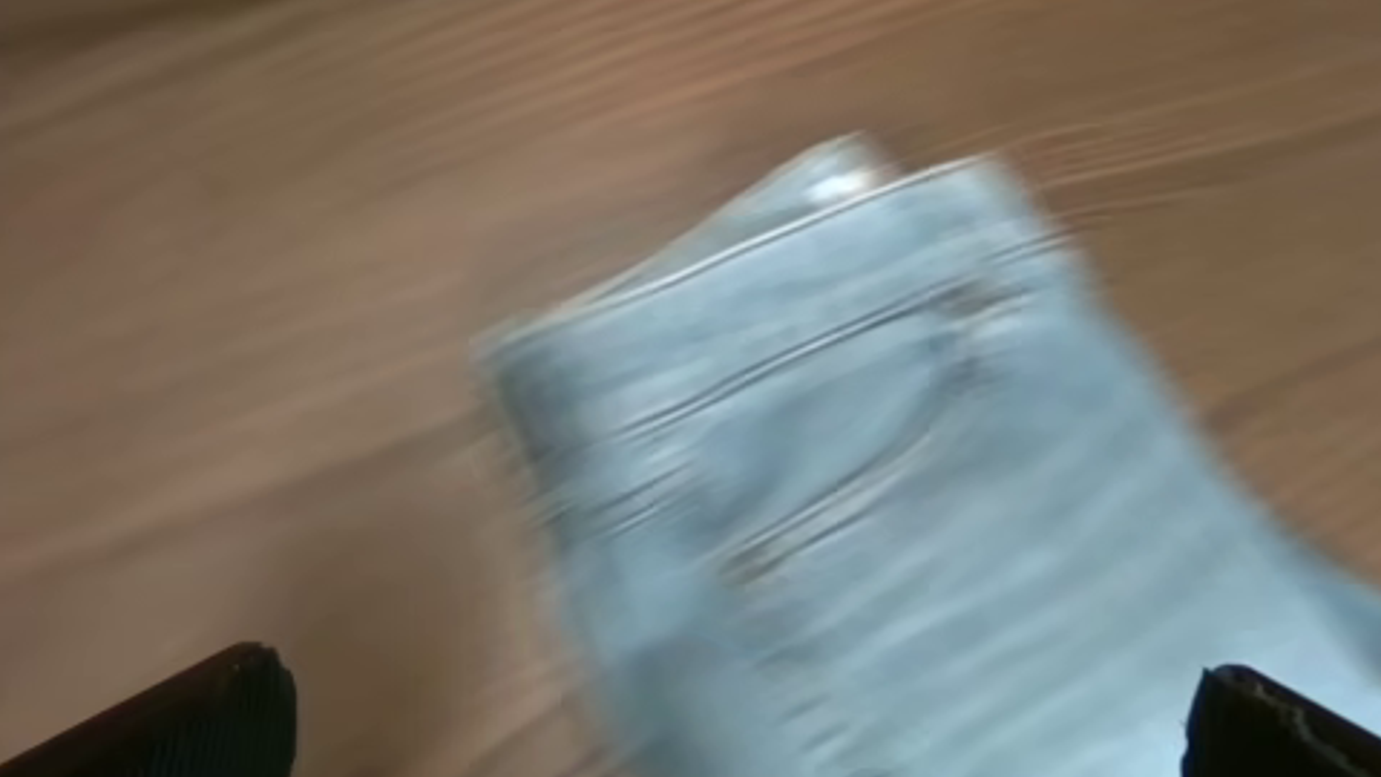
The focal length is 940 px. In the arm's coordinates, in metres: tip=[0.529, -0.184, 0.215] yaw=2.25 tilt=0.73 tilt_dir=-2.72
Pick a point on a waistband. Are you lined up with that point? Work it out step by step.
Waistband: at (838, 246)
Where the gripper would land if lowered straight down: (600, 632)
Gap right in the picture ≈ 0.066 m
Gap up in the picture ≈ 0.119 m
Picture right, in the arm's axes = (cos(yaw), sin(yaw)) = (cos(2.25), sin(2.25)) = (-0.628, 0.778)
Picture up, in the arm's axes = (-sin(yaw), cos(yaw)) = (-0.778, -0.628)
Move = gap right × picture right + gap up × picture up = 0.066 × (-0.628, 0.778) + 0.119 × (-0.778, -0.628) = (-0.134, -0.023) m
New position = tip + move = (0.529, -0.184) + (-0.134, -0.023) = (0.395, -0.207) m
Length of the move = √((-0.134)² + (-0.023)²) = 0.136 m
Lined up (within 0.02 m)? 0.136 ≥ 0.02, so no
